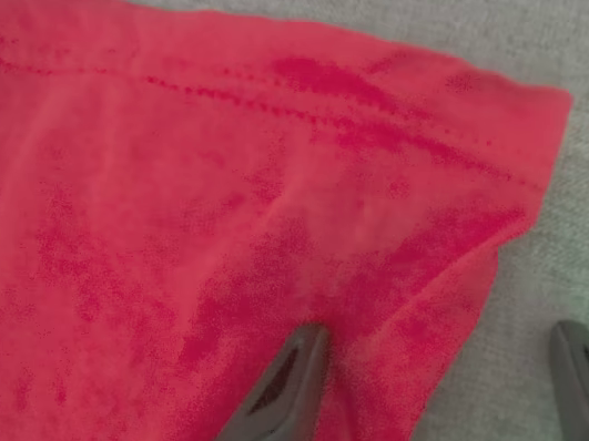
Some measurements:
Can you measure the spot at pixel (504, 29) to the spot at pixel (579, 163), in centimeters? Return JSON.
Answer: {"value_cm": 3.7}
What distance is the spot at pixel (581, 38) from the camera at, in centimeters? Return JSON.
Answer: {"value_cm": 11.8}
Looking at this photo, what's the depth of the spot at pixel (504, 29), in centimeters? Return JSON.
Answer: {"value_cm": 12.3}
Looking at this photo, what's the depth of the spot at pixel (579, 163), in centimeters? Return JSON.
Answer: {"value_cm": 11.0}
